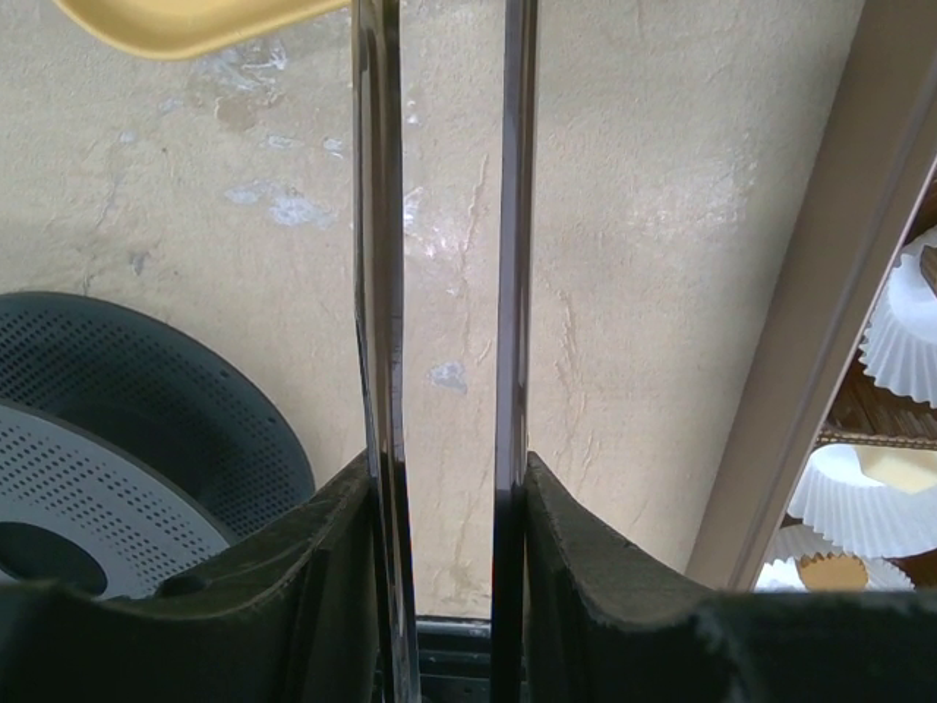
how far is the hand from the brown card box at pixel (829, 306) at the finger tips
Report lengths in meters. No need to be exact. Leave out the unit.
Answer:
0.12
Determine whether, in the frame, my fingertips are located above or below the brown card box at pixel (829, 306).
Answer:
below
